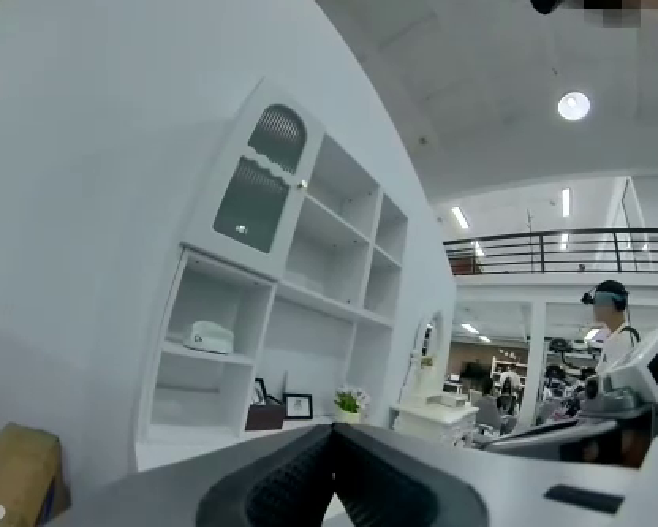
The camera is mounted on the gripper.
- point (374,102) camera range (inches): 67.7
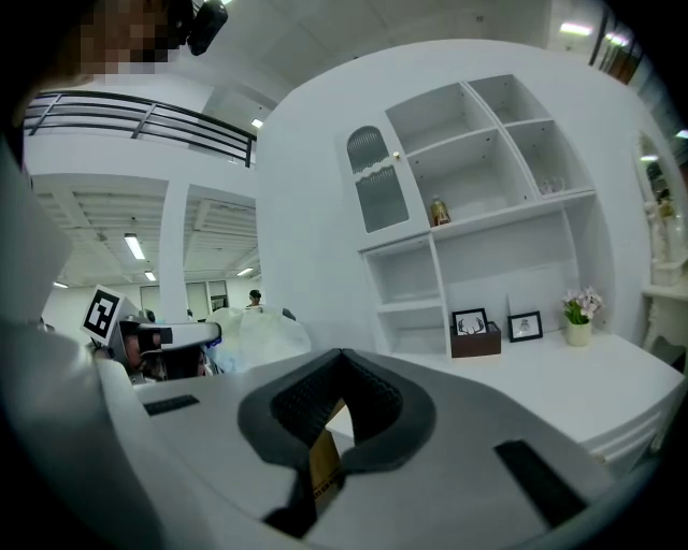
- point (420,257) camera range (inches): 29.5
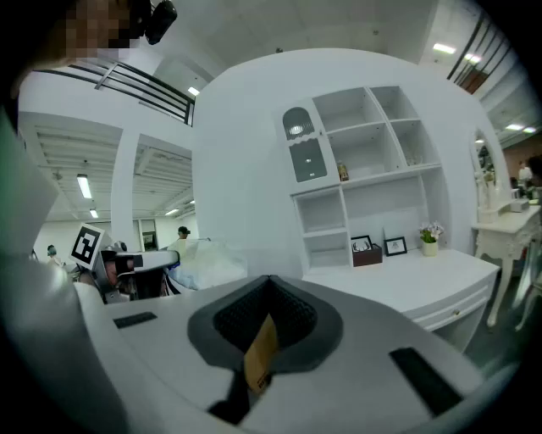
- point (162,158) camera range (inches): 72.0
